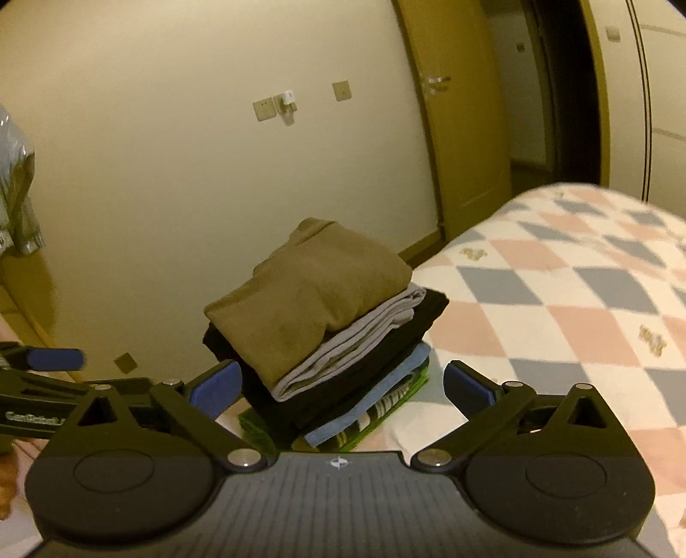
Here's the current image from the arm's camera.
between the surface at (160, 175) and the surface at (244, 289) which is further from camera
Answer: surface at (160, 175)
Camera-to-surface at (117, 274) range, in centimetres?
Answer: 101.8
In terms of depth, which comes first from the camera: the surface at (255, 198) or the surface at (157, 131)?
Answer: surface at (157, 131)
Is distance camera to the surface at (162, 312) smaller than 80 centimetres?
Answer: no
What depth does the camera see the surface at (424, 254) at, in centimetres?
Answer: 193.4
